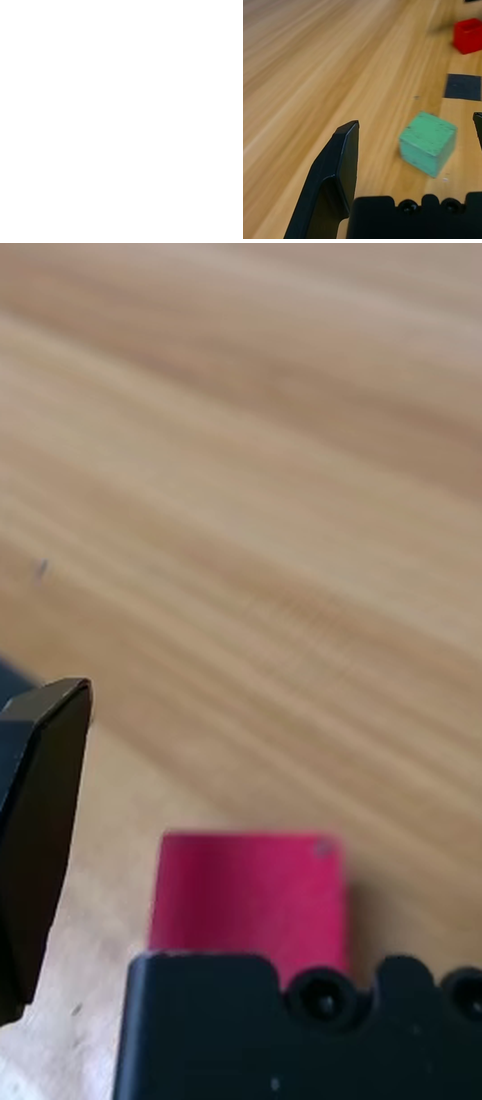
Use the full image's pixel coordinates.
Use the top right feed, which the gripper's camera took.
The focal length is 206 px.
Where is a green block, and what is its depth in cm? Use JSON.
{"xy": [427, 143], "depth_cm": 18.0}
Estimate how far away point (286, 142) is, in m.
0.250
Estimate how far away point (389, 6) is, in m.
0.540
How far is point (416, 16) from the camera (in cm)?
47.1
